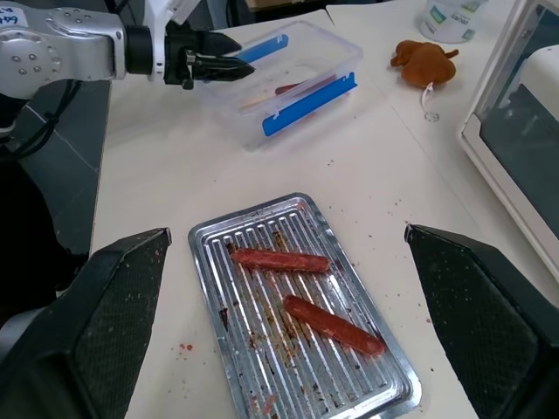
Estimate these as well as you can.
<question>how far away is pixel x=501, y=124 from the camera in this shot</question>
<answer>The camera is separated from pixel x=501, y=124 by 34 centimetres.</answer>
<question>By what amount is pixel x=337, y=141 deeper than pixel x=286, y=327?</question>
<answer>The front-to-back separation from pixel x=286, y=327 back to pixel x=337, y=141 is 15 centimetres.</answer>
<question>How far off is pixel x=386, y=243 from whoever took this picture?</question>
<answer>Looking through the camera, pixel x=386, y=243 is about 35 centimetres away.</answer>
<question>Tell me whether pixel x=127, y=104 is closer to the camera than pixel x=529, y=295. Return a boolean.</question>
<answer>False</answer>
